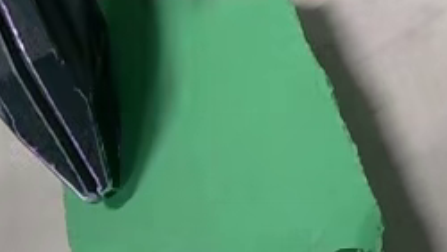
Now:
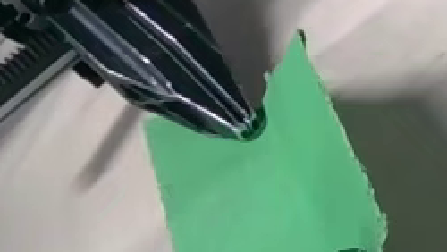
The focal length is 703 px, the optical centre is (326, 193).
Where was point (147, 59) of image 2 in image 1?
moved
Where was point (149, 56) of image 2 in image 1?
moved
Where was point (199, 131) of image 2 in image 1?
moved
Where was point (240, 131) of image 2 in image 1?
moved
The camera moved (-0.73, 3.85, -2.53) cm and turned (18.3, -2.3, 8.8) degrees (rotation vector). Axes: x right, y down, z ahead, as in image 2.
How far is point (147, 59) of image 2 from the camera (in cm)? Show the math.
Same point in image 1: it moved, so can't triangulate
Estimated depth: about 17.1 cm
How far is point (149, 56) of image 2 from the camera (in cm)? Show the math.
Same point in image 1: it moved, so can't triangulate
Estimated depth: about 17.2 cm
